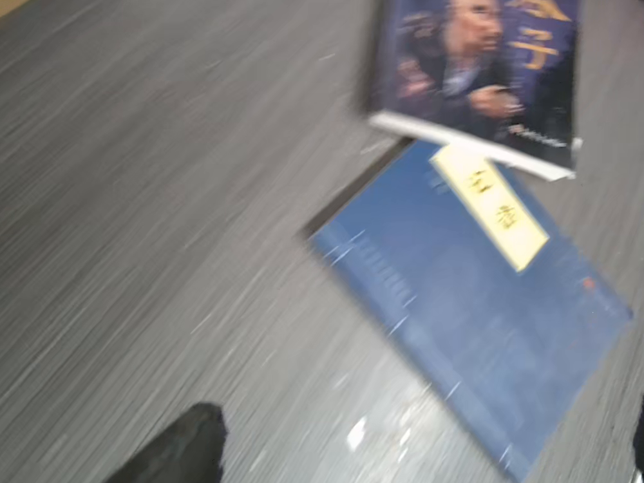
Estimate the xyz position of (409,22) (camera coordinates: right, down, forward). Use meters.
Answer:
(0.057, -0.134, 0.263)

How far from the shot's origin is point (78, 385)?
227 millimetres

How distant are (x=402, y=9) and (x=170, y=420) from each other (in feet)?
0.814

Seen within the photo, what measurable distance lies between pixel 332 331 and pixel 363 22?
0.183 meters

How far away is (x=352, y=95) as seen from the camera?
0.266m

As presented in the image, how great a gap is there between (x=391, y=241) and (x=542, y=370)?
125 millimetres

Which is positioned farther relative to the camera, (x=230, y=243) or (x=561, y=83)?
(x=561, y=83)

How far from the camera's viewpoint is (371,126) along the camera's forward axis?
0.874ft

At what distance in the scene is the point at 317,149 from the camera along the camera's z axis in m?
0.259

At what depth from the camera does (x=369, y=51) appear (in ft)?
0.892

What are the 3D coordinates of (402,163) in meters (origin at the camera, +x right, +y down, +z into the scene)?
(0.050, -0.045, 0.258)

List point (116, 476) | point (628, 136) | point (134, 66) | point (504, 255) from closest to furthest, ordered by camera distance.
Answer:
1. point (116, 476)
2. point (134, 66)
3. point (504, 255)
4. point (628, 136)

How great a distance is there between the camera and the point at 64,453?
224 millimetres

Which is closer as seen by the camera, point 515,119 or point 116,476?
point 116,476

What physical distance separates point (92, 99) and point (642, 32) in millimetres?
430

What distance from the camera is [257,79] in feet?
0.840

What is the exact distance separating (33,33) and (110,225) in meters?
0.094

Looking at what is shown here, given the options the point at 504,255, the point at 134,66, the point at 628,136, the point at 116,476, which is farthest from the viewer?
the point at 628,136

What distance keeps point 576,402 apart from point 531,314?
0.070 metres

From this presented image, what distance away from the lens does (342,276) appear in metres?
0.252

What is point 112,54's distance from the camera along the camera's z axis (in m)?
0.242

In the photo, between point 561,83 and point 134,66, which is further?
point 561,83

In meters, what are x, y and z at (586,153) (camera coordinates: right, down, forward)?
(0.209, -0.064, 0.301)
